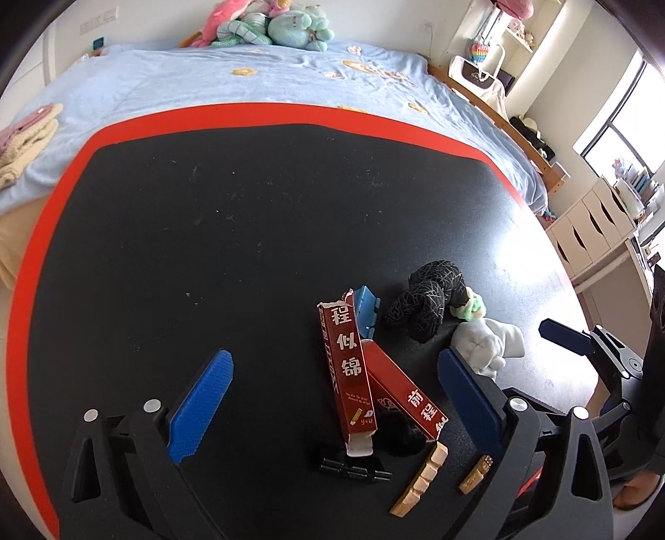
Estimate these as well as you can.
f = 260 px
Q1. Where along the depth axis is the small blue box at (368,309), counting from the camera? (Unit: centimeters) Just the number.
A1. 16.9

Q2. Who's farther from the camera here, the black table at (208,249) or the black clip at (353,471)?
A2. black table

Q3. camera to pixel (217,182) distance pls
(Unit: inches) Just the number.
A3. 7.8

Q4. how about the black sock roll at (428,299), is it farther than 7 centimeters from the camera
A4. Yep.

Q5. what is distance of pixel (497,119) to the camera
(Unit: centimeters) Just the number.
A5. 78.0

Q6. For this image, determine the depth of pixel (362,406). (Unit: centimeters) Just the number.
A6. 12.4

